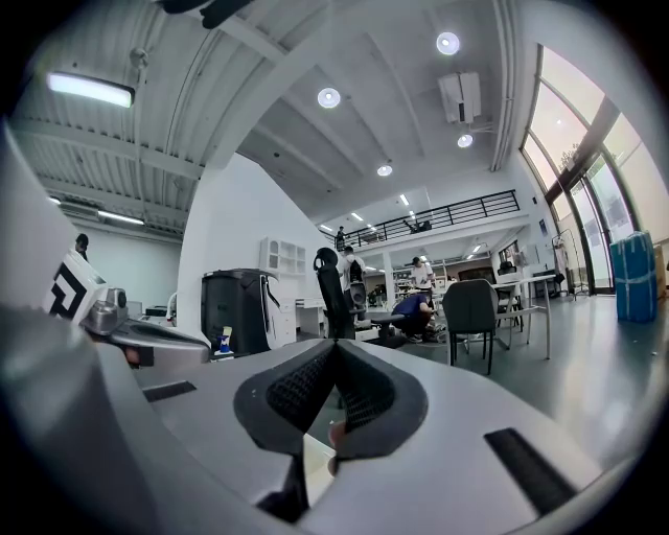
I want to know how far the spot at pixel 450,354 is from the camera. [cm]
113.5 centimetres.
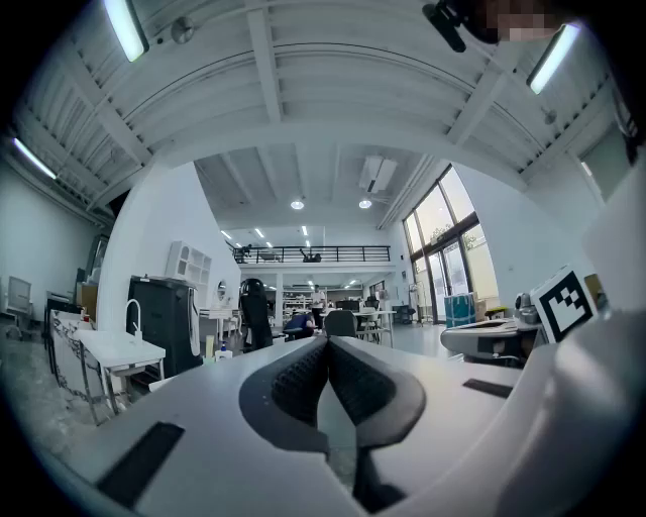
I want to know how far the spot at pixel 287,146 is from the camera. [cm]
476.1 centimetres.
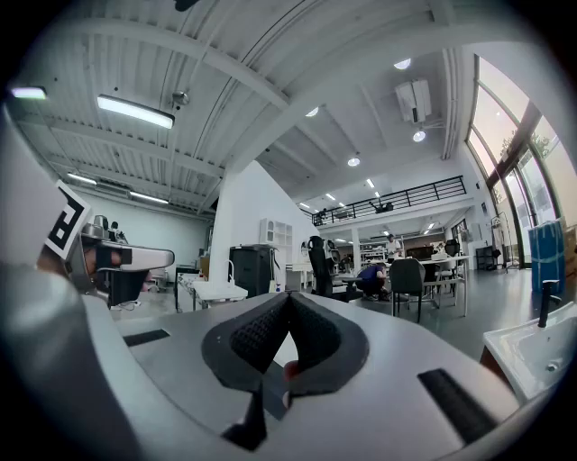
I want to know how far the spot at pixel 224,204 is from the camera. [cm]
214.8 centimetres.
